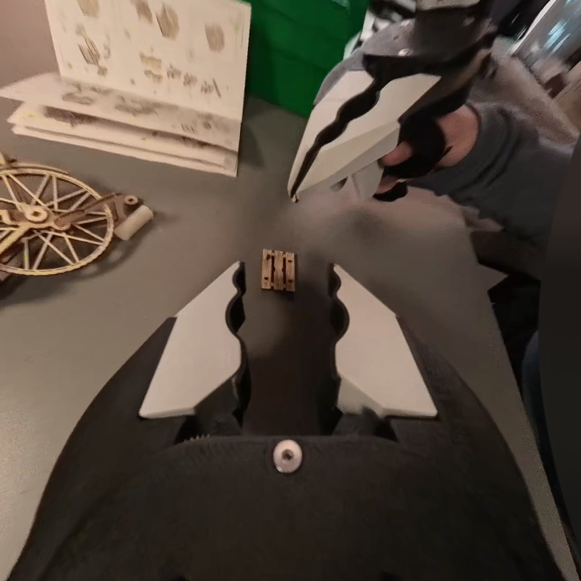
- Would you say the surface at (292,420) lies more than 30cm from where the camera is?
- no
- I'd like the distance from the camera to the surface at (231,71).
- 23.9cm
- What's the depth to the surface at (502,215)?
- 23.4cm
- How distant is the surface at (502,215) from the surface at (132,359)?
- 31.3cm
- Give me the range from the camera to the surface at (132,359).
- 7.6cm
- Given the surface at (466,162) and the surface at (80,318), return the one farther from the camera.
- the surface at (466,162)
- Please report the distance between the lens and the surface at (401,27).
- 16.6cm
